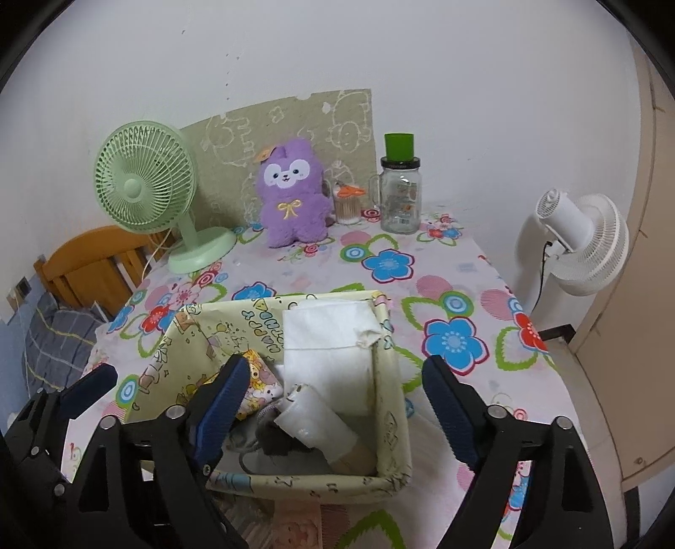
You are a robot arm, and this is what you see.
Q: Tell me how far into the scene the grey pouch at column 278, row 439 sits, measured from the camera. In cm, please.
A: 16.6
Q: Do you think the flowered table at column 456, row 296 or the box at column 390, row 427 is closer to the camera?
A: box
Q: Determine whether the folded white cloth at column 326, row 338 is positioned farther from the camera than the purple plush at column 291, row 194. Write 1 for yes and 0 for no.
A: 0
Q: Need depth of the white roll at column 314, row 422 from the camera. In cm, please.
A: 16.4
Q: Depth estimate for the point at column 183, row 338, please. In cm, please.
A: 22.0
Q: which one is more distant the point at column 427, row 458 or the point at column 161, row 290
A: point at column 161, row 290
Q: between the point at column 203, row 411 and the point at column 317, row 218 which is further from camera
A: point at column 317, row 218
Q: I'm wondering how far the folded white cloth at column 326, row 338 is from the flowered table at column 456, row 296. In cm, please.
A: 23.4
